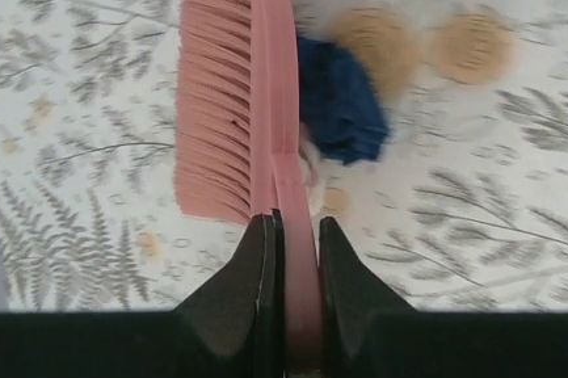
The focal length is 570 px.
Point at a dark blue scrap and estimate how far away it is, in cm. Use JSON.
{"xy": [343, 118], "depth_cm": 22.6}
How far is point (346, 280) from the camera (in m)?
0.096
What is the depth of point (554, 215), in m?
0.215
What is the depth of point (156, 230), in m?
0.303
